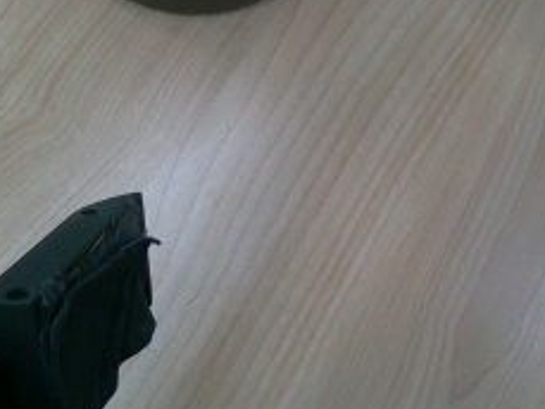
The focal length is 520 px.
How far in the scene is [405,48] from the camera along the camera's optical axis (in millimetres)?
214

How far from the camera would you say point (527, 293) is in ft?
0.62

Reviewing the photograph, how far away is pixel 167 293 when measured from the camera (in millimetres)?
174

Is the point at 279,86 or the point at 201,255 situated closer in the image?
the point at 201,255

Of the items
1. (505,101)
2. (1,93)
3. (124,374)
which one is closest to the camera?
(124,374)

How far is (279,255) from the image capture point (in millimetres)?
182

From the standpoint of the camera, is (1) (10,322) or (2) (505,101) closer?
(1) (10,322)

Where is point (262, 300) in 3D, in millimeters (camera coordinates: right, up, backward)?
(-3, -33, -177)

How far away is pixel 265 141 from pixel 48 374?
0.14m

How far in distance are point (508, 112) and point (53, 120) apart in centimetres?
17.7

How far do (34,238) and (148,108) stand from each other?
0.197 feet

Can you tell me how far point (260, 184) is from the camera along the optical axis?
189 millimetres

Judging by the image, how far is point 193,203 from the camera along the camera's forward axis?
0.18m

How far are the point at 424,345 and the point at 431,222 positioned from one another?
46 millimetres

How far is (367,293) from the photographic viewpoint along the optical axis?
7.14 inches

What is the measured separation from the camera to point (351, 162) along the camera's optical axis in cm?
19.5

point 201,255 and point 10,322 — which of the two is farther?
point 201,255

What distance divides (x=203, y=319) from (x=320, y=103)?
93 millimetres

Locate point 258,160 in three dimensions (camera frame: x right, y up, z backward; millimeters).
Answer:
(-5, 16, -192)

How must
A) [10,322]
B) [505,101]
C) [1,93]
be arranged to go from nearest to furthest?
[10,322] < [1,93] < [505,101]

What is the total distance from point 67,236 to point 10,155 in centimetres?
11.8

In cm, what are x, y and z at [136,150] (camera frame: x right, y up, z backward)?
(-4.8, 1.9, -18.8)

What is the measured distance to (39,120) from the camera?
18.7 cm
